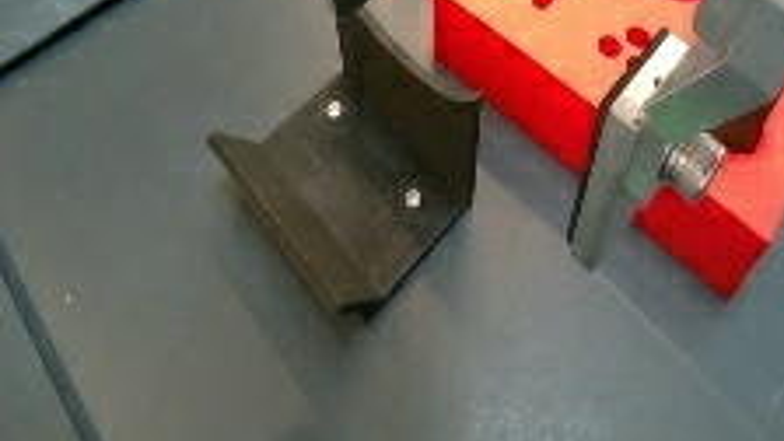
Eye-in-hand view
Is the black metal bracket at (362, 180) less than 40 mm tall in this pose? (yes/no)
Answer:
no
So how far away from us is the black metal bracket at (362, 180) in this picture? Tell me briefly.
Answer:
From the viewpoint of this photo, the black metal bracket at (362, 180) is 344 mm away.
